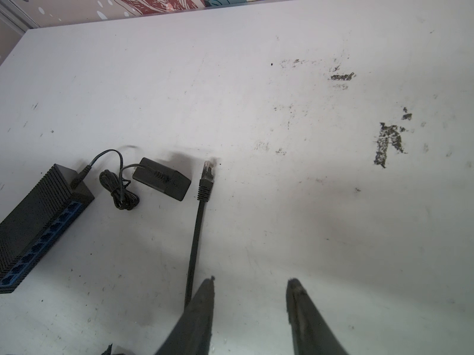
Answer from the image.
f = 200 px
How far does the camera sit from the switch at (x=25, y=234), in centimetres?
approximately 25.8 cm
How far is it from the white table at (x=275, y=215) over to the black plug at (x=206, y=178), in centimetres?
approximately 8.3 cm
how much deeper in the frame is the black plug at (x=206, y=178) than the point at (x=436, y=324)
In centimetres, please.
approximately 8.7 cm
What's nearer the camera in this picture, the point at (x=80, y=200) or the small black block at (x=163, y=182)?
the small black block at (x=163, y=182)
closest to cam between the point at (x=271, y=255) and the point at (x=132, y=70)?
the point at (x=271, y=255)
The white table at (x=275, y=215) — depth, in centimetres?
approximately 19.9 cm
